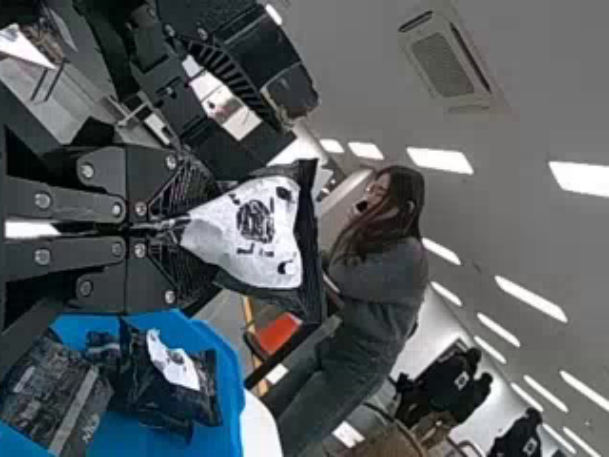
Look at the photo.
Prompt: In this picture, how far from the camera is the white label at (174, 381) (feet)?
Response: The white label at (174, 381) sits about 1.3 feet away.

Prompt: Using depth, how far is the surface at (587, 343) from the white label at (174, 381) (feet)?
Response: approx 17.9 feet

Prompt: I want to know how far the surface at (451, 197) is from the surface at (490, 25). Answer in feet.
Response: They're about 8.5 feet apart.

Prompt: What is the distance between the camera and the surface at (587, 343) (feet)?
Response: Depth: 14.7 feet.

